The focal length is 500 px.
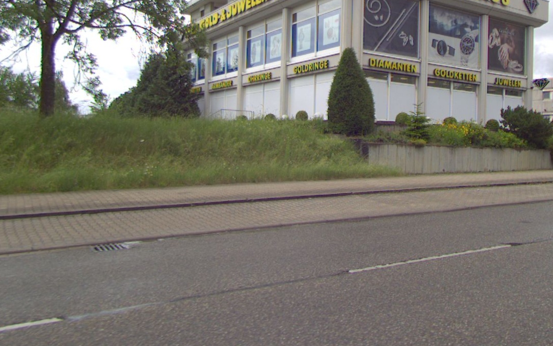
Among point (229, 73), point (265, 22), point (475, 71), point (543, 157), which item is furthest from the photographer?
point (229, 73)

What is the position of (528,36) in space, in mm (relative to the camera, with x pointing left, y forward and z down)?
(-17201, 33179, -8941)

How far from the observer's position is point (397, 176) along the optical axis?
16.5 metres

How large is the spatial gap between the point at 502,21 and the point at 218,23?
2049 cm

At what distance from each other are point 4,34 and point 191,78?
93.1 ft

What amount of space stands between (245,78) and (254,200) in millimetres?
25555

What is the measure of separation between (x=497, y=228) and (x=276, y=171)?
819cm

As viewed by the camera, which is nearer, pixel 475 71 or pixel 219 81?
pixel 475 71

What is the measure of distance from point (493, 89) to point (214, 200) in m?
29.8

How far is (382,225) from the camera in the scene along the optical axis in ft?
29.0

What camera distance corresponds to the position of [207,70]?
138 ft

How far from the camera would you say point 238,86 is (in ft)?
120

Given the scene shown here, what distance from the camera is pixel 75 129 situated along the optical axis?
16.5m

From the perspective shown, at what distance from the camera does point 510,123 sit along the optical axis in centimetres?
2518

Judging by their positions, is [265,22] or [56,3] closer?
[56,3]

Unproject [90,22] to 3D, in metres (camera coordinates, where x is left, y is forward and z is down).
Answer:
(6.44, 17.45, -5.04)

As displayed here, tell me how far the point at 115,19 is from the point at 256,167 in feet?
19.2

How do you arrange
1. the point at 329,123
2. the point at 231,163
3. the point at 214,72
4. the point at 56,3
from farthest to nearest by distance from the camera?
the point at 214,72 > the point at 329,123 > the point at 56,3 > the point at 231,163

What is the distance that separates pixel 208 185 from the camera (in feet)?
43.4

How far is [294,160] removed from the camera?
18223 mm

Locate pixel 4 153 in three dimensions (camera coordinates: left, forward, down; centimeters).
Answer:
(752, 1428, -54)

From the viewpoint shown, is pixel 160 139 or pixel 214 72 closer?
pixel 160 139

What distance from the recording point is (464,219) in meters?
9.44
